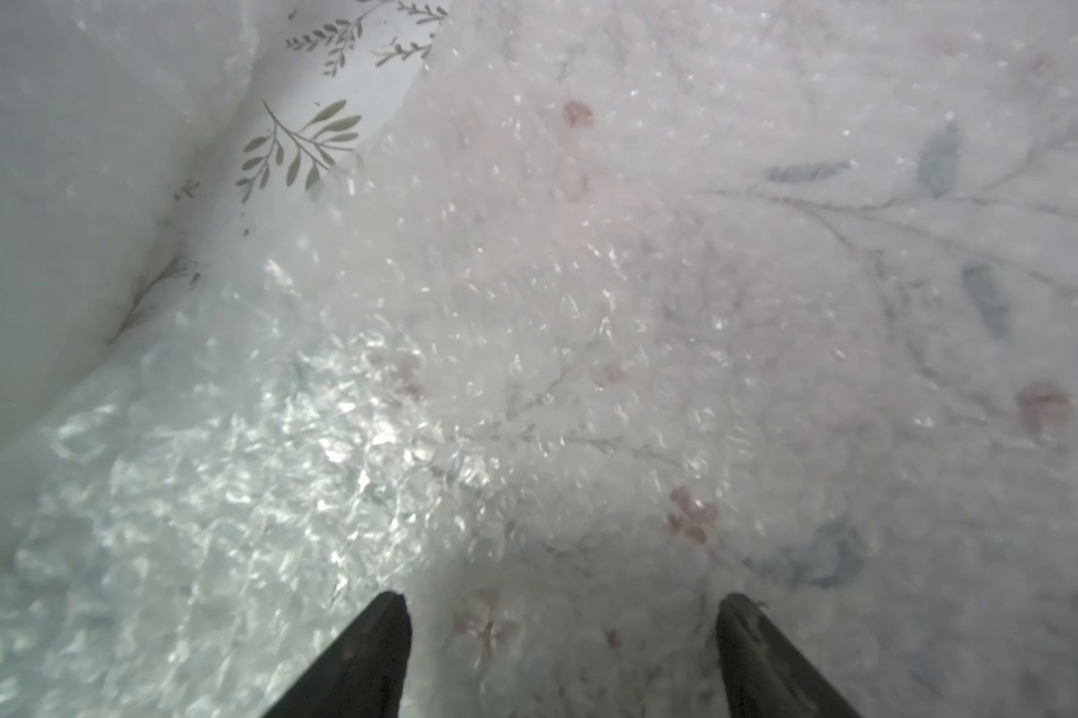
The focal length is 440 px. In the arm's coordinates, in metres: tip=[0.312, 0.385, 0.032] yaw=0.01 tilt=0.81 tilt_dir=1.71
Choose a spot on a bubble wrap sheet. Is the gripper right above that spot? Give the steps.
Bubble wrap sheet: at (734, 297)
Going straight down, the gripper lands at: (569, 615)
Error right in the picture ≈ 0.046 m
Error up in the picture ≈ 0.076 m
Picture right, in the arm's axes = (cos(yaw), sin(yaw)) = (cos(0.01), sin(0.01)) = (1.000, 0.010)
Picture up, in the arm's axes = (-sin(yaw), cos(yaw)) = (-0.010, 1.000)
Move = error right × picture right + error up × picture up = 0.046 × (1.000, 0.010) + 0.076 × (-0.010, 1.000) = (0.045, 0.076) m
Goal = tip + move = (0.312, 0.385) + (0.045, 0.076) = (0.357, 0.461) m
Distance to move = √(0.045² + 0.076²) = 0.088 m
Lined up (within 0.02 m)? 0.088 ≥ 0.02, so no
